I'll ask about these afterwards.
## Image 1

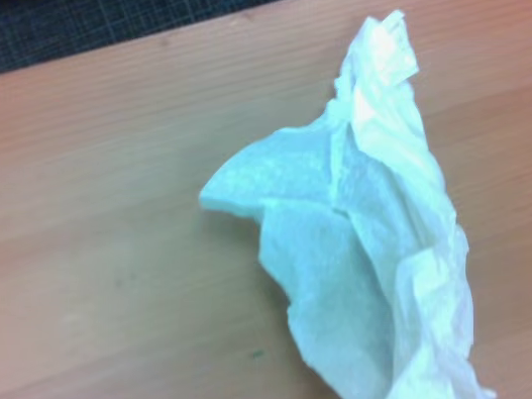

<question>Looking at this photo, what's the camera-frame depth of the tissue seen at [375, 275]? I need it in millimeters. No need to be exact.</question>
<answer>~232 millimetres.</answer>
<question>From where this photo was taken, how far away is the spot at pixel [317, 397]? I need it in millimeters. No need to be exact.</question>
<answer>~241 millimetres.</answer>
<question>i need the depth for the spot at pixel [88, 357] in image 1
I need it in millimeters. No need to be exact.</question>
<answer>~235 millimetres.</answer>
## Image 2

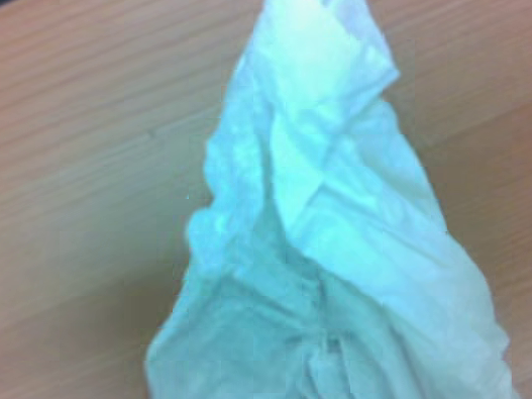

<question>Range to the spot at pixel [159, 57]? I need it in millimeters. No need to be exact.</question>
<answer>~149 millimetres.</answer>
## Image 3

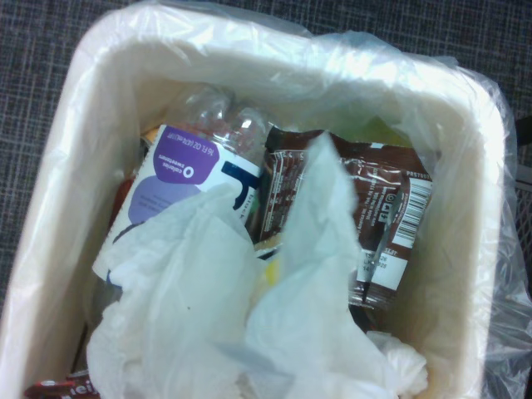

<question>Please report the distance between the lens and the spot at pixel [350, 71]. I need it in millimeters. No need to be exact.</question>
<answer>~284 millimetres.</answer>
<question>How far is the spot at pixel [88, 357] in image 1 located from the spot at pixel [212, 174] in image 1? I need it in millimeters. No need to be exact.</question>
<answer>~87 millimetres.</answer>
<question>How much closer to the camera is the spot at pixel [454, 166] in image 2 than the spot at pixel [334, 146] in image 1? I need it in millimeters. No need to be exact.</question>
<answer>91 millimetres.</answer>
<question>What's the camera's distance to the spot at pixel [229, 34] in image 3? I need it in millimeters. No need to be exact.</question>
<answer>~278 millimetres.</answer>
